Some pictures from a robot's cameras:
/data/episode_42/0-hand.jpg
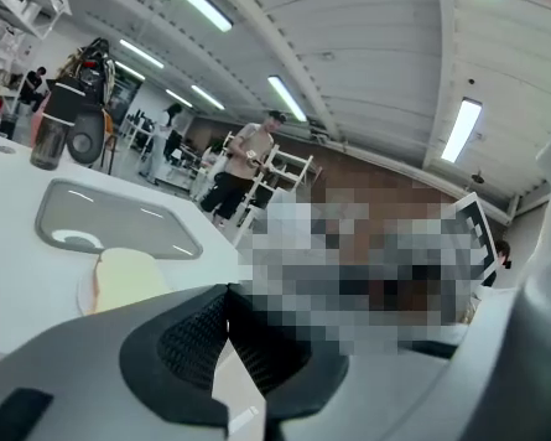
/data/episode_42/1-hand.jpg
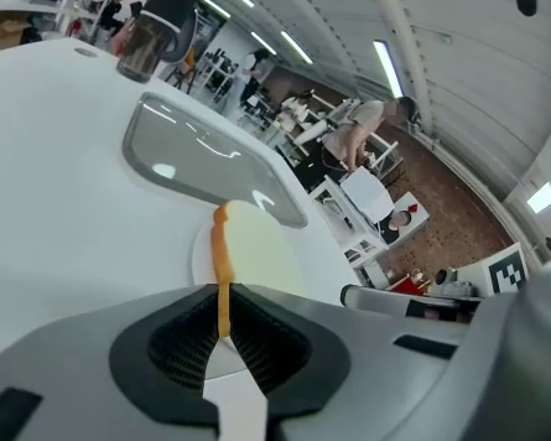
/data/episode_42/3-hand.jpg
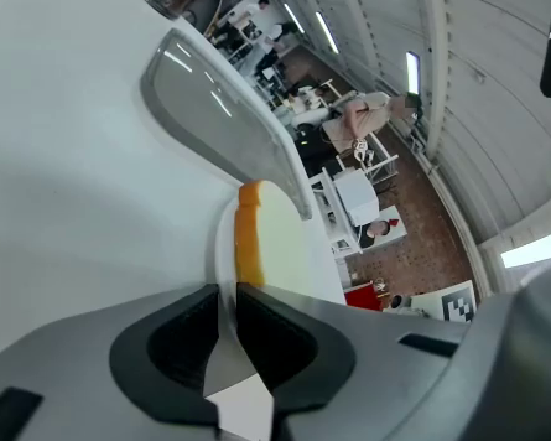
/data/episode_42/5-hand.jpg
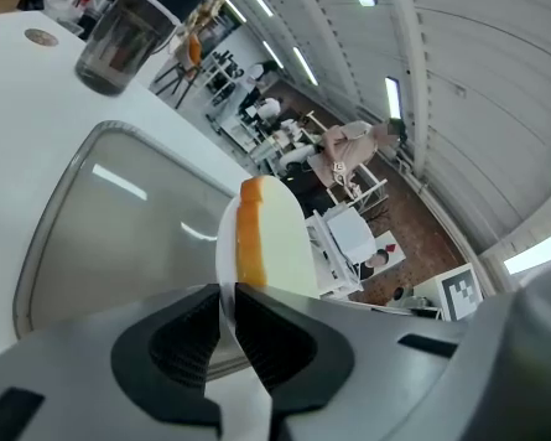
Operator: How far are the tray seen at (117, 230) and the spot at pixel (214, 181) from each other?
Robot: roughly 0.7 ft
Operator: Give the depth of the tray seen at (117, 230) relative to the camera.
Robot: roughly 0.4 ft
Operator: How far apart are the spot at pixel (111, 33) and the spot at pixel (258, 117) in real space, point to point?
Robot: roughly 12.7 ft
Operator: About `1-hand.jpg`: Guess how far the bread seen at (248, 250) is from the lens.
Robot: roughly 0.5 ft
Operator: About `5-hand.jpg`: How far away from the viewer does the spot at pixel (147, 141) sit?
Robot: roughly 0.6 ft
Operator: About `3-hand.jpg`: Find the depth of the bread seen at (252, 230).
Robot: roughly 0.4 ft
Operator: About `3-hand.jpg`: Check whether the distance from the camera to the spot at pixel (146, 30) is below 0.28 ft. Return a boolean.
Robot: false
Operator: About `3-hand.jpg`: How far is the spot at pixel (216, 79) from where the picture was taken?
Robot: roughly 0.8 ft
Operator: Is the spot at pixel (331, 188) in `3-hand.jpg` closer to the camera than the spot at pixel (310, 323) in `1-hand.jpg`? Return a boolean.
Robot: false
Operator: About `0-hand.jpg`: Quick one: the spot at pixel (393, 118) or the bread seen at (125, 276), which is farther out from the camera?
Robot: the spot at pixel (393, 118)
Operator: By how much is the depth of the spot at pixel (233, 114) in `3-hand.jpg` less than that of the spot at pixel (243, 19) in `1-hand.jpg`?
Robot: 10.9 ft
